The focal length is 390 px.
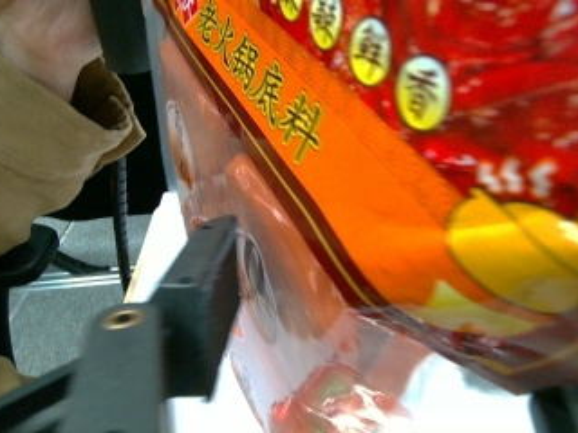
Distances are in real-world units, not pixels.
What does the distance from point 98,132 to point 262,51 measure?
21.9cm

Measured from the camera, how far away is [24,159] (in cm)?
26.4

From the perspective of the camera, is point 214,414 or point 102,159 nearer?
point 214,414

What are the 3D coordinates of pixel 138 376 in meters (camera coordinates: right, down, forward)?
(-0.022, 0.023, 0.056)

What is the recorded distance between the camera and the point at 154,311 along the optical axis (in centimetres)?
7.2

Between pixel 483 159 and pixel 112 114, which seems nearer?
pixel 483 159

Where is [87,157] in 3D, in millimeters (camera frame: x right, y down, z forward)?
(-142, -42, 279)

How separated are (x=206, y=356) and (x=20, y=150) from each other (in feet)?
0.82

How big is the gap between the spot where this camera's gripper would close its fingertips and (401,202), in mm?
57

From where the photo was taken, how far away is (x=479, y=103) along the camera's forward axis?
0.05 metres

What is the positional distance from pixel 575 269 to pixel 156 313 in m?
0.06

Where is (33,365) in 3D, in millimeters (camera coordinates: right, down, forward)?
(-734, 429, 1131)

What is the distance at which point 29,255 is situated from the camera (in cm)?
38.8

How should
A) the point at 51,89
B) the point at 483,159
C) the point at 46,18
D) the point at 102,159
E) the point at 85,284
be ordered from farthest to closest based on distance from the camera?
1. the point at 85,284
2. the point at 102,159
3. the point at 51,89
4. the point at 46,18
5. the point at 483,159

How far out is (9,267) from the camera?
0.38 m

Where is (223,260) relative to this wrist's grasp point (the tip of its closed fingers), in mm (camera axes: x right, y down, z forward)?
(-26, 1, -24)

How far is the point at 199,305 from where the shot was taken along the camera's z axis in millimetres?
76

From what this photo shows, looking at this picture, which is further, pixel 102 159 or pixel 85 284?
pixel 85 284

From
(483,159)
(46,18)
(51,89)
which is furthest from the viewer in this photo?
(51,89)

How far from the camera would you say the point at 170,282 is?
0.257 feet

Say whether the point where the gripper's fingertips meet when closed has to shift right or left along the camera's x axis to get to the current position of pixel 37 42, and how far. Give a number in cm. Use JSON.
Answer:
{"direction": "left", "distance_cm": 14.6}

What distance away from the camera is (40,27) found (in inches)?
8.10

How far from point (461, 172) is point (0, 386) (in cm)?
40.2

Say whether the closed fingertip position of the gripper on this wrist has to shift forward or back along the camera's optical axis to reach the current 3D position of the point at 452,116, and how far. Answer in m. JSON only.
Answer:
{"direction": "back", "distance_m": 0.063}

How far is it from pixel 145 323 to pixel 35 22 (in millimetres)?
210

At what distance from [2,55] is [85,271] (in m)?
1.37

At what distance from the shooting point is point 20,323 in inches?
49.32
